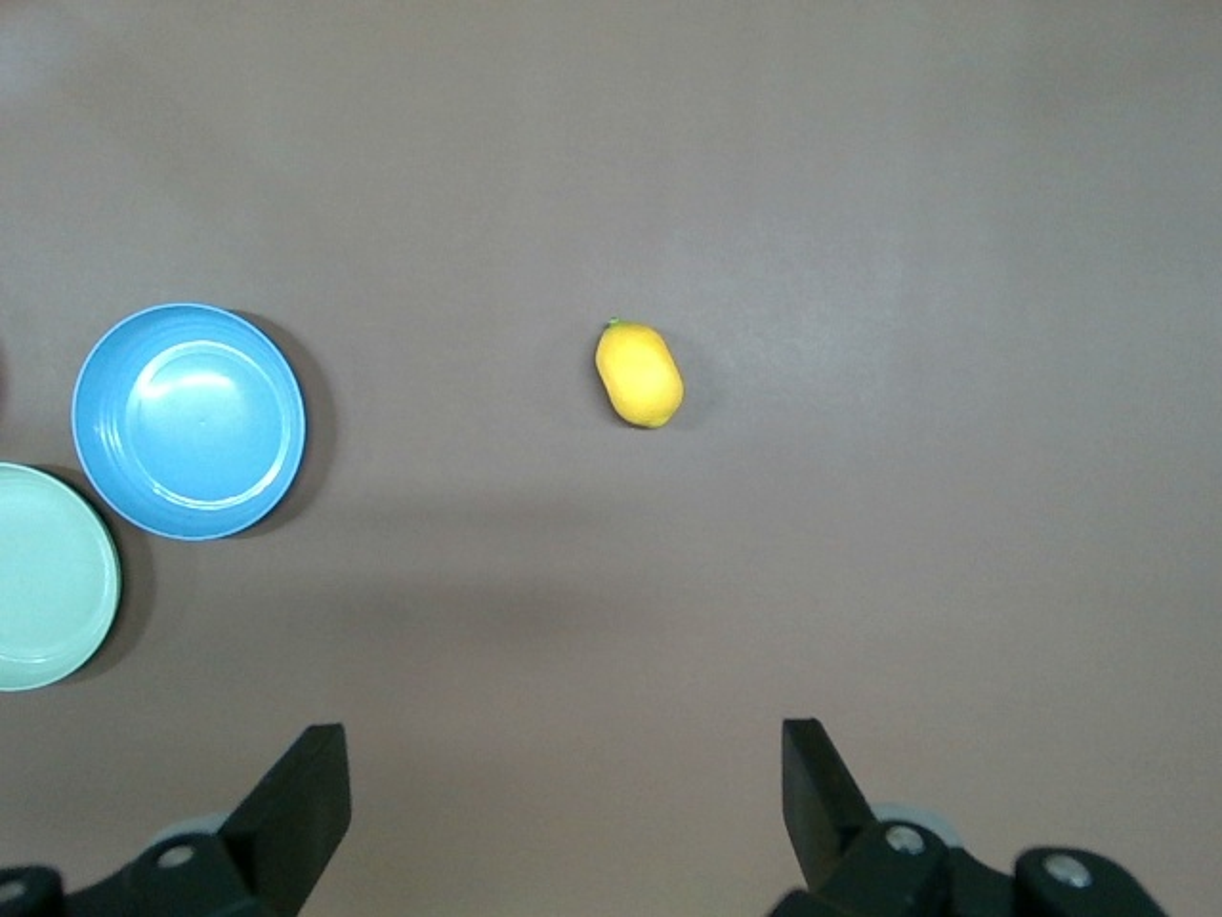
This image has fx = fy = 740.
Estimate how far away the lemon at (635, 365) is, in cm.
59.1
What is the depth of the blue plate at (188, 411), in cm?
63.0
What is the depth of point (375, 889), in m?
0.676
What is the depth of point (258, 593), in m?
0.654
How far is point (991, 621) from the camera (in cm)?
62.9
